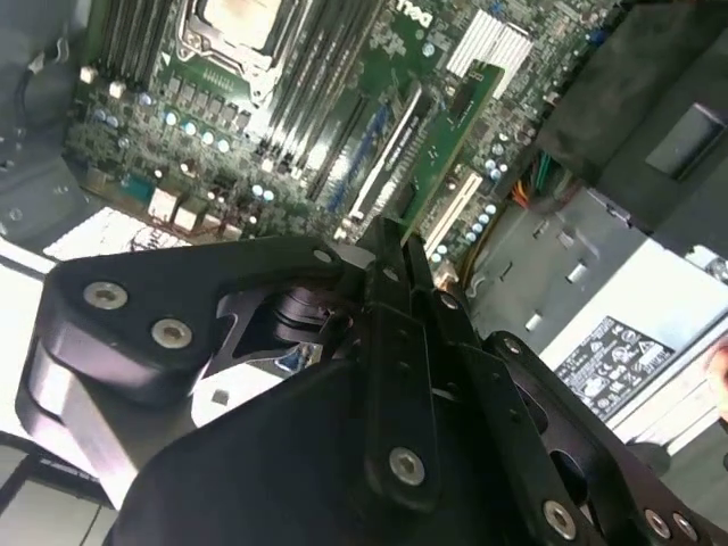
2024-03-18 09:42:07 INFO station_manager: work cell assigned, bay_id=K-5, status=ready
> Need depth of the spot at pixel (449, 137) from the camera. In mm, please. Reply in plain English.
About 162 mm.
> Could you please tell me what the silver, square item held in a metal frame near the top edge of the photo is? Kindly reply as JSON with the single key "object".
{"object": "computer processor"}
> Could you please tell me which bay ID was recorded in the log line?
The bay ID is K-5.
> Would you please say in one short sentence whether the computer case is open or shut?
The computer case is open.
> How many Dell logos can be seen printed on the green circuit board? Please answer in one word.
One
